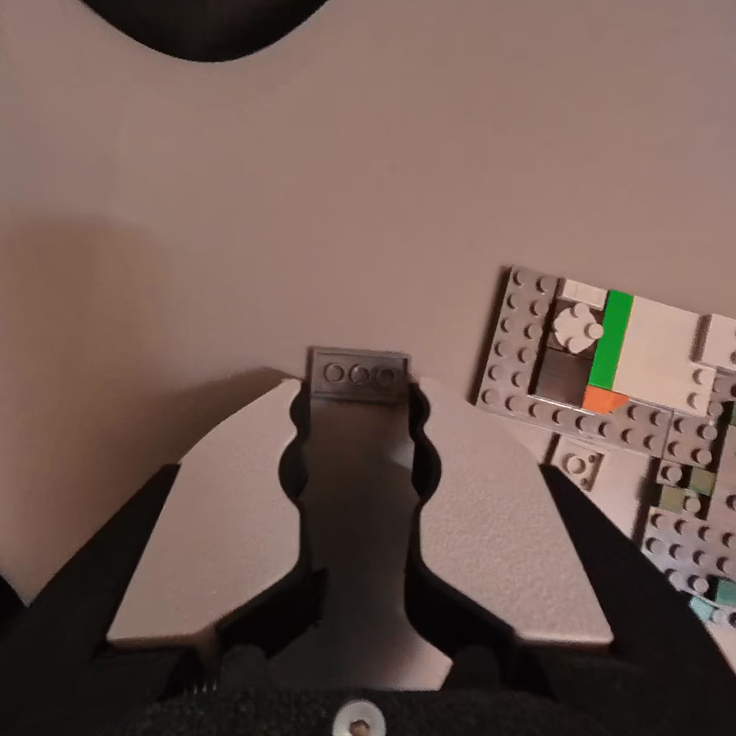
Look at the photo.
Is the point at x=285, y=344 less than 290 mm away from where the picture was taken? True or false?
True.
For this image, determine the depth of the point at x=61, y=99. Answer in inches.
6.2 in.
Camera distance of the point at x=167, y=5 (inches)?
5.8 in.
